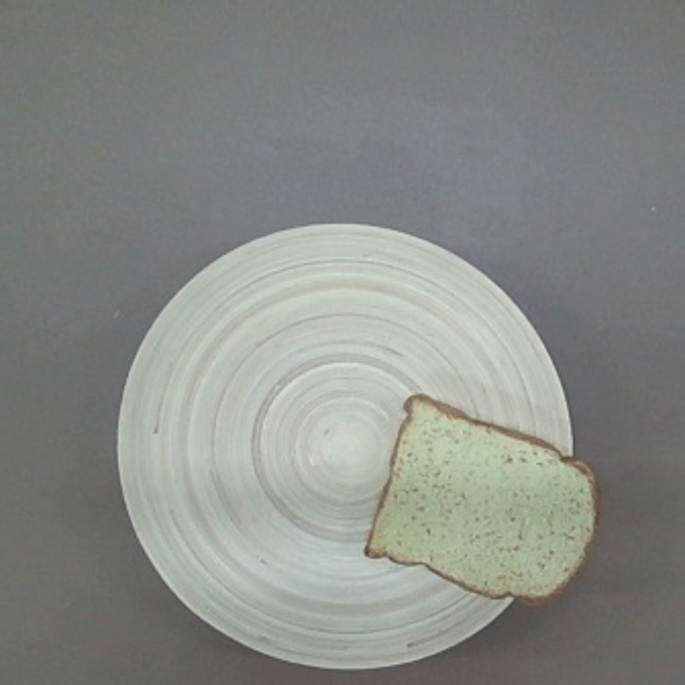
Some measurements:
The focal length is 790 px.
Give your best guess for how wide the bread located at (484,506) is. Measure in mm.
Roughly 138 mm.
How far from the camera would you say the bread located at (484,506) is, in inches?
Close to 20.5 in.
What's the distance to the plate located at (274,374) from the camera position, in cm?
Approximately 53.6 cm.
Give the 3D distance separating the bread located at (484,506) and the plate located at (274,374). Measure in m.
roughly 0.167 m
